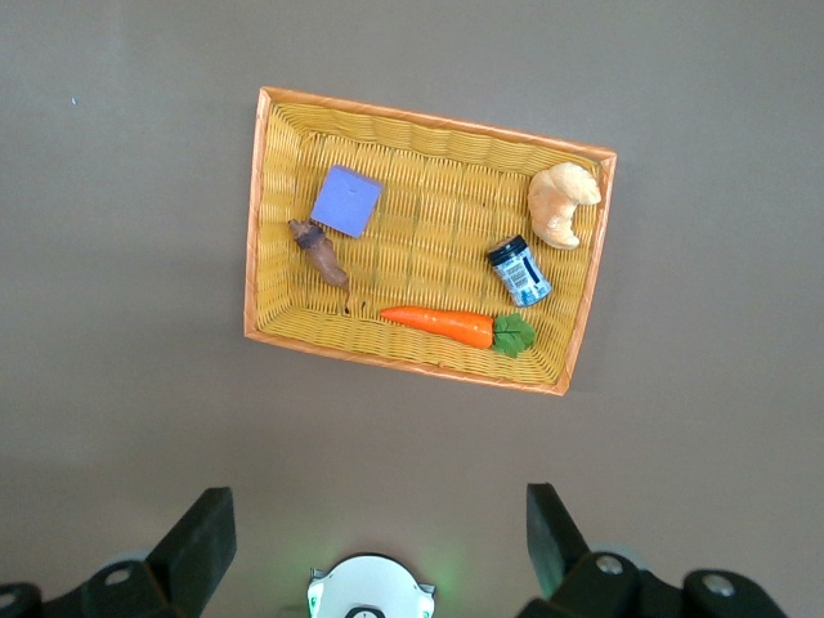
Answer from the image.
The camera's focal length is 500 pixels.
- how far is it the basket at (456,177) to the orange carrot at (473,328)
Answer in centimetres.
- Just about 18.3 cm.
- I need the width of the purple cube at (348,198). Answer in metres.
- Just about 0.061 m.
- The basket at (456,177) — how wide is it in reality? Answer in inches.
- Maybe 15.5 in.
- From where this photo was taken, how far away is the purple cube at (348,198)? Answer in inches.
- Looks like 21.6 in.
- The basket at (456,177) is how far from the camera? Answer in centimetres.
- Looks like 59.4 cm.
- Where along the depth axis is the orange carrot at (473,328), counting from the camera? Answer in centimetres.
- 60.7 cm.
